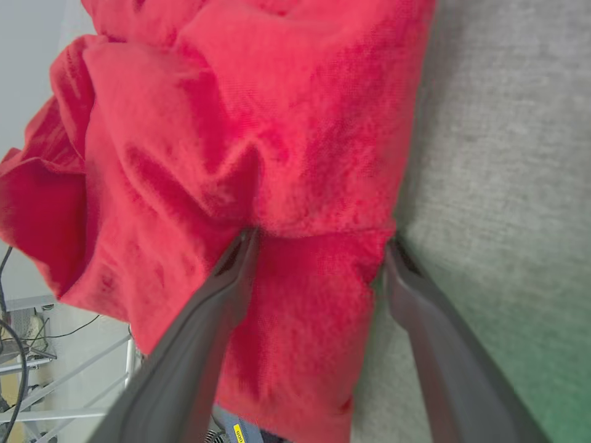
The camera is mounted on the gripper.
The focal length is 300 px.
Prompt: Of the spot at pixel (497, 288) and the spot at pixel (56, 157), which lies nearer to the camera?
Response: Depth-wise, of the spot at pixel (497, 288) and the spot at pixel (56, 157), the nearer is the spot at pixel (497, 288).

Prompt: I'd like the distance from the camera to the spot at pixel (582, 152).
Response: The depth of the spot at pixel (582, 152) is 5.6 cm.

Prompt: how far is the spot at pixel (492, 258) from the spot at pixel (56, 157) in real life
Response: The distance of the spot at pixel (56, 157) from the spot at pixel (492, 258) is about 19.5 cm.

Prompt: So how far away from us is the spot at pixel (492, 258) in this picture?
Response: The spot at pixel (492, 258) has a depth from the camera of 7.2 cm.

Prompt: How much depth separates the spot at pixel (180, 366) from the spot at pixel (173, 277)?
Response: The additional distance from the camera to the spot at pixel (173, 277), beyond the spot at pixel (180, 366), is 6.0 cm.

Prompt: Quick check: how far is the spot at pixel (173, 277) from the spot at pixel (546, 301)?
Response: In the real scene, the spot at pixel (173, 277) and the spot at pixel (546, 301) are separated by 12.0 cm, point to point.

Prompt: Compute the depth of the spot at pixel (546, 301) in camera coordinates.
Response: The distance between the lens and the spot at pixel (546, 301) is 6.3 cm.

